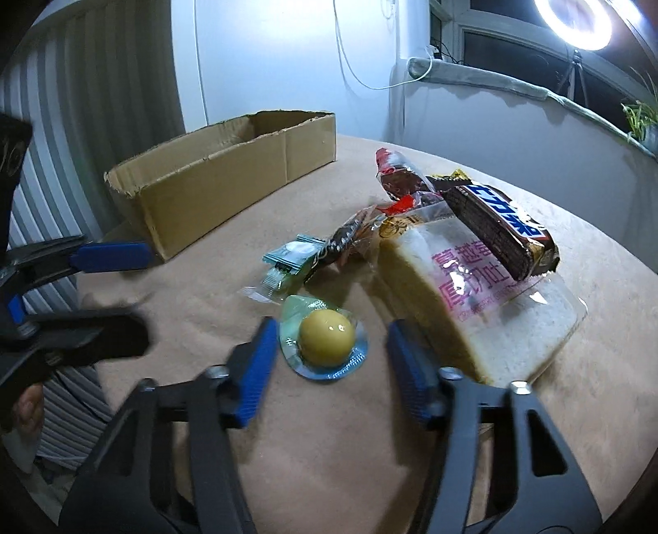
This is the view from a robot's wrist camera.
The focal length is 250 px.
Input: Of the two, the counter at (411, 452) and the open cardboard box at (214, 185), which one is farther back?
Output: the open cardboard box
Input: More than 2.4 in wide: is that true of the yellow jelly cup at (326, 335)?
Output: no
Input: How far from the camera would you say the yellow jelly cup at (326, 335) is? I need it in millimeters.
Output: 106 mm
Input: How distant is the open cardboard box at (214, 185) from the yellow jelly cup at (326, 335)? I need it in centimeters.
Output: 15 cm
